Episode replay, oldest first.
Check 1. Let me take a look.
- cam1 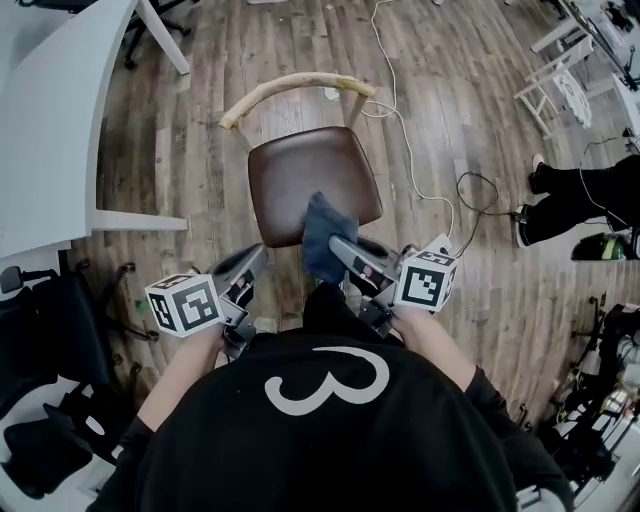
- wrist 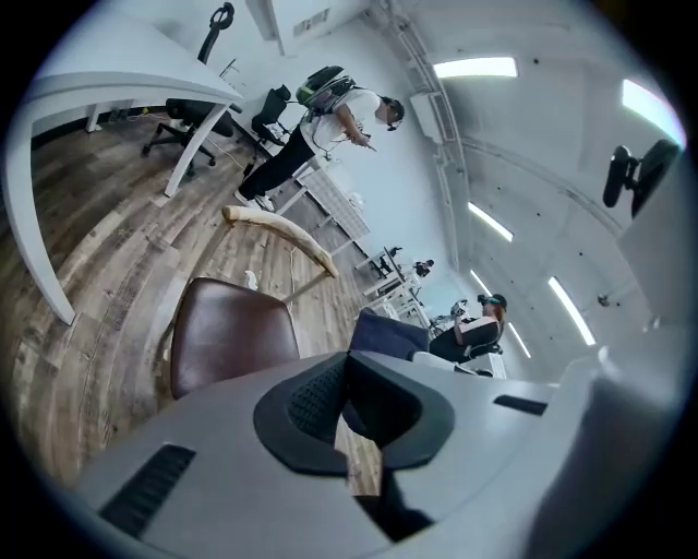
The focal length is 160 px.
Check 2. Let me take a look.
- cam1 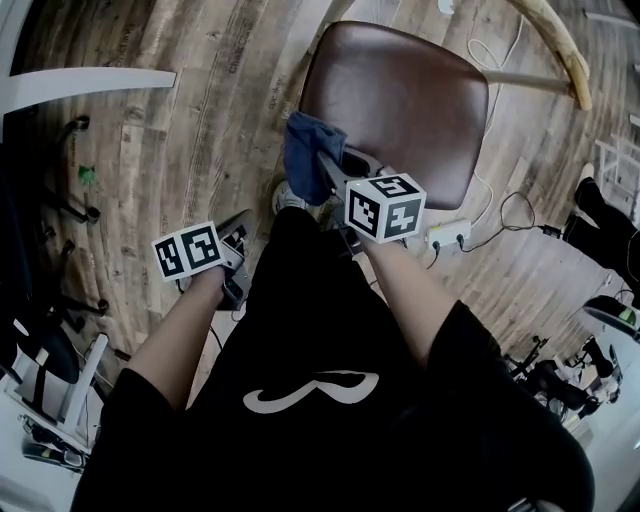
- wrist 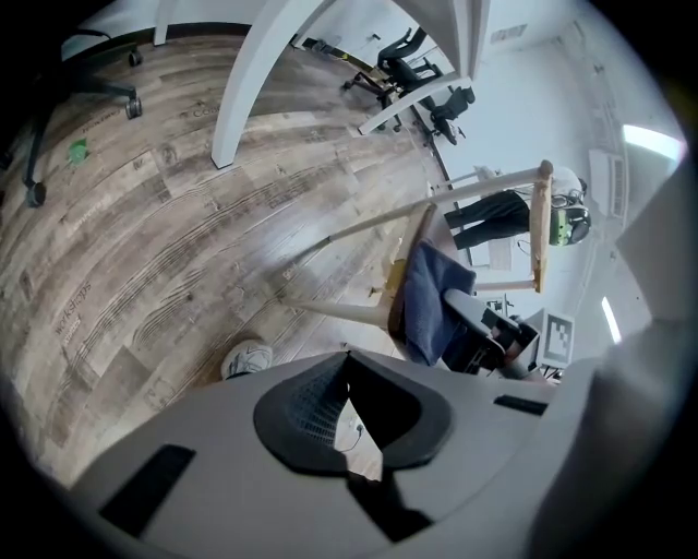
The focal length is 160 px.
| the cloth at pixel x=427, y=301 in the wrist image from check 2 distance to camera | 190 millimetres |
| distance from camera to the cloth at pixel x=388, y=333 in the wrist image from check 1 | 184 millimetres |
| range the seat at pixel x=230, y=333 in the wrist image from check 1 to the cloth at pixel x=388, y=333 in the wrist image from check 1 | 418 millimetres |
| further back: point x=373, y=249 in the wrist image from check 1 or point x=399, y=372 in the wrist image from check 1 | point x=373, y=249 in the wrist image from check 1 |
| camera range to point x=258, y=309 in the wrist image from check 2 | 443 millimetres |
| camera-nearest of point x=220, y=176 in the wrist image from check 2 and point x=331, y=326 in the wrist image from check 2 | point x=220, y=176 in the wrist image from check 2 |
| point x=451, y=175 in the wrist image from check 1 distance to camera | 3102 millimetres |
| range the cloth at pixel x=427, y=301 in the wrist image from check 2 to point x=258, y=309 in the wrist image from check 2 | 440 millimetres |
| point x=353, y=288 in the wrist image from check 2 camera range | 710 millimetres |
